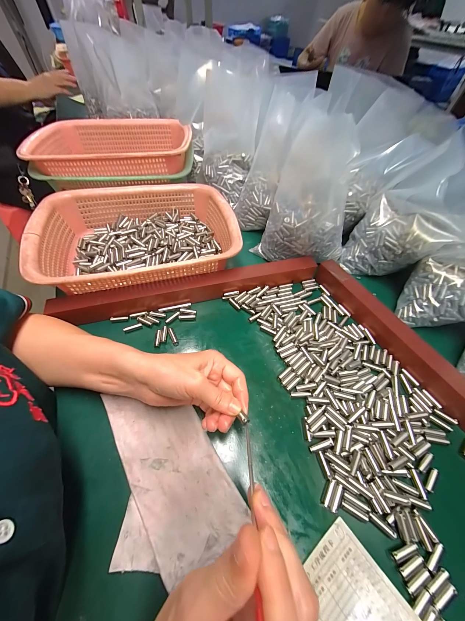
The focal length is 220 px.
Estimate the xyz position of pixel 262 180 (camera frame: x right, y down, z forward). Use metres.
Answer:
(0.057, -0.248, 0.430)

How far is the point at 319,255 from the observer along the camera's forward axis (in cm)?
38.5

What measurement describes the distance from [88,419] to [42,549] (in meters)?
0.125

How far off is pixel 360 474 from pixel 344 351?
0.136 metres

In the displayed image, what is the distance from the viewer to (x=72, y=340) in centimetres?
24.5

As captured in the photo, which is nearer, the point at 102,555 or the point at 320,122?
the point at 102,555

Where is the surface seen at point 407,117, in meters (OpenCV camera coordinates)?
(0.273, -0.301, 0.351)

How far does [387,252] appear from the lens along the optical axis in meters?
0.355

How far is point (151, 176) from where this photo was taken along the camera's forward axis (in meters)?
0.417

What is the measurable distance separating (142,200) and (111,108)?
0.303m

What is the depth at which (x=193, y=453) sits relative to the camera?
0.782 feet

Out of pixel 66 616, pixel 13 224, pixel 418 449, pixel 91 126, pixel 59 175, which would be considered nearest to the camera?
pixel 66 616

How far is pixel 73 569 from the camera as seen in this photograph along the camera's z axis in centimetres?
19.1

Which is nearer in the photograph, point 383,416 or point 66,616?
point 66,616

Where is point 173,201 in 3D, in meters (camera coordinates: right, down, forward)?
(-0.115, -0.213, 0.438)

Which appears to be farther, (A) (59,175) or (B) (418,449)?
(A) (59,175)

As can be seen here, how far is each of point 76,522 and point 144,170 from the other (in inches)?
19.59

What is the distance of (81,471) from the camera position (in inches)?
9.01

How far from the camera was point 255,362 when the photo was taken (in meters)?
0.311

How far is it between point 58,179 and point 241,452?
0.523 meters

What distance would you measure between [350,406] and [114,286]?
34.5 centimetres

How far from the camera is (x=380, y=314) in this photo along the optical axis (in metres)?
0.315

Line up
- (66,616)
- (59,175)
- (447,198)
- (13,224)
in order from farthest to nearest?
1. (13,224)
2. (59,175)
3. (447,198)
4. (66,616)
